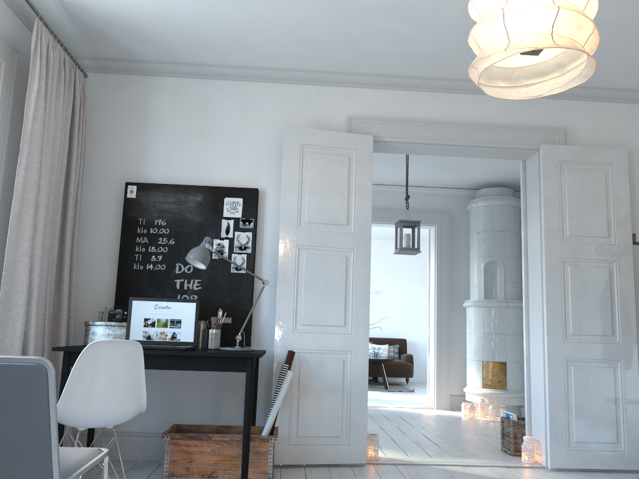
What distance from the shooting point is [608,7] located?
10.6ft

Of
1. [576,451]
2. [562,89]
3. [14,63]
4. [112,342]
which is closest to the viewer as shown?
[562,89]

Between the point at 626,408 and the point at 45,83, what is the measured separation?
4.38 meters

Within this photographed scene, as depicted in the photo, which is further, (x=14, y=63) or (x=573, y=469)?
(x=573, y=469)

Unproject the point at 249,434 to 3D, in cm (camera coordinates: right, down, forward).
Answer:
(-39, 104, 311)

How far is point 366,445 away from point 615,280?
2.16 m

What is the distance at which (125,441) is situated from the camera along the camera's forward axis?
12.3ft

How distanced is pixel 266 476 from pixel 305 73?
9.14ft

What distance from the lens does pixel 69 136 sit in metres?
3.76

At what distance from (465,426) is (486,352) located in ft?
3.84

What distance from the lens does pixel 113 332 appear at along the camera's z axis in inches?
138

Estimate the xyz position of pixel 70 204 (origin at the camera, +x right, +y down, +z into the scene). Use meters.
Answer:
(-1.65, -0.30, 3.66)

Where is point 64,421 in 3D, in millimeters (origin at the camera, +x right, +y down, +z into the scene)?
(-1171, 789, 2542)

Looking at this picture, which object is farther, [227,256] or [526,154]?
[526,154]

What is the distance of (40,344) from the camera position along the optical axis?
10.8 ft

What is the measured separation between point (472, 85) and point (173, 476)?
11.1 ft

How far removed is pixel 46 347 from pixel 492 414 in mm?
4591

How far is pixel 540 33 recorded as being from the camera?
4.54 feet

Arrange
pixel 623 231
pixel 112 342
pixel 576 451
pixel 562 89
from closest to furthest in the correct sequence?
1. pixel 562 89
2. pixel 112 342
3. pixel 576 451
4. pixel 623 231

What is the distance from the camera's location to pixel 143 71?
411 centimetres

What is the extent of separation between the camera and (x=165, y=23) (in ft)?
11.7

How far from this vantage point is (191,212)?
395 cm

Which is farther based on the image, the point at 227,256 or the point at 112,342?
the point at 227,256
